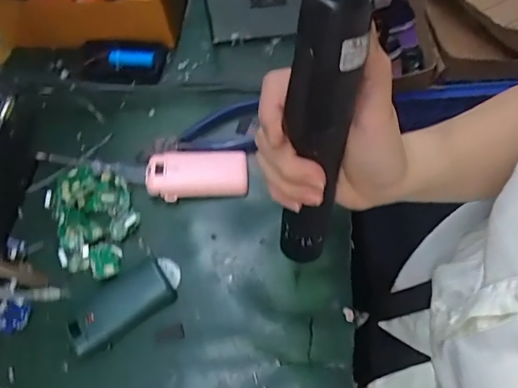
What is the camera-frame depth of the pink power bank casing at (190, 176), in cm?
45.5
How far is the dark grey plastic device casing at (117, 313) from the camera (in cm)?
39.4
